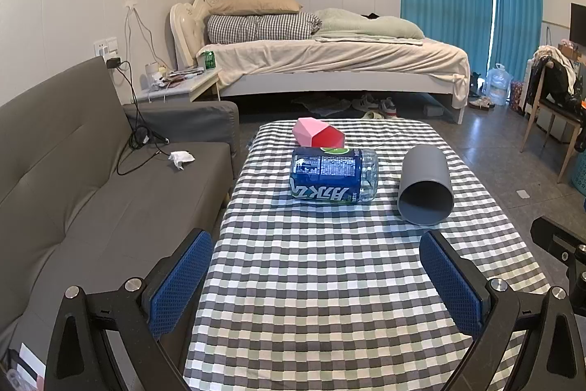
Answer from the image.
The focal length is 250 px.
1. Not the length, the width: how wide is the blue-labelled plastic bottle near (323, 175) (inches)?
2.7
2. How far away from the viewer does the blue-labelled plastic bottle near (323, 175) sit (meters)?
0.306
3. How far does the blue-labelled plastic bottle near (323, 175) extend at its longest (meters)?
0.110
